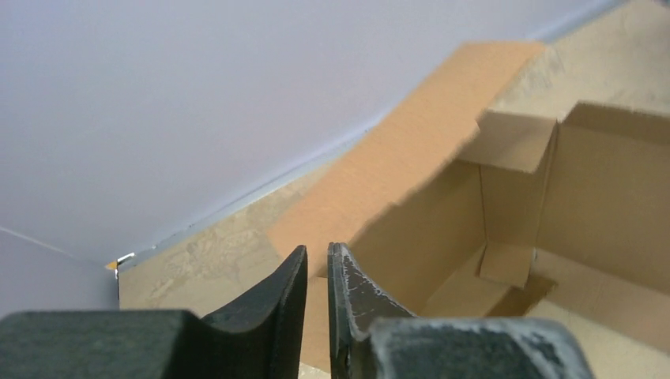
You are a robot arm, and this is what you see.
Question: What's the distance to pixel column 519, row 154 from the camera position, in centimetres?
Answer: 24 cm from the camera.

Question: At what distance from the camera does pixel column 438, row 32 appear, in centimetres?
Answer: The depth is 56 cm.

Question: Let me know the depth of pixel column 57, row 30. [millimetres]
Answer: Around 362 mm.

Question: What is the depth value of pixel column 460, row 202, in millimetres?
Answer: 350 mm, roughly.

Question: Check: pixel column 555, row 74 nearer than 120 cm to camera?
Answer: yes

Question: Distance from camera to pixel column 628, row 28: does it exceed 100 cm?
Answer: no

